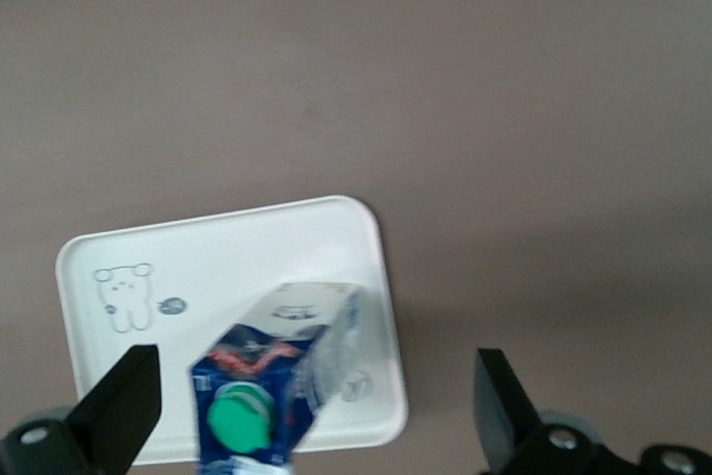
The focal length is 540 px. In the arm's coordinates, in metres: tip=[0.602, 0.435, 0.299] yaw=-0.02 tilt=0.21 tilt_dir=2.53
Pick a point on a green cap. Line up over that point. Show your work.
Green cap: at (242, 408)
Spot straight below the gripper: (404, 236)
Error right in the picture ≈ -0.069 m
Error up in the picture ≈ -0.065 m
Picture right, in the arm's axes = (cos(yaw), sin(yaw)) = (cos(-0.02), sin(-0.02)) = (1.000, -0.020)
Picture up, in the arm's axes = (-sin(yaw), cos(yaw)) = (0.020, 1.000)
Move = error right × picture right + error up × picture up = -0.069 × (1.000, -0.020) + (-0.065) × (0.020, 1.000) = (-0.070, -0.064) m
Goal = tip + move = (0.602, 0.435) + (-0.070, -0.064) = (0.532, 0.371) m
Distance to move = √((-0.070)² + (-0.064)²) = 0.095 m
Lined up to begin with (within 0.02 m)? 0.095 ≥ 0.02, so no
